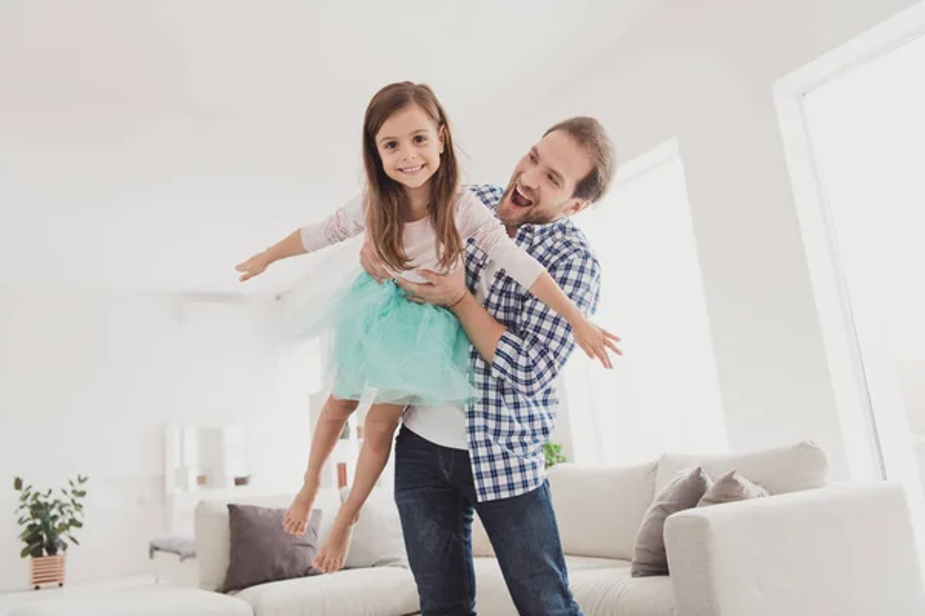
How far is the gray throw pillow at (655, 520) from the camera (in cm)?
263.1
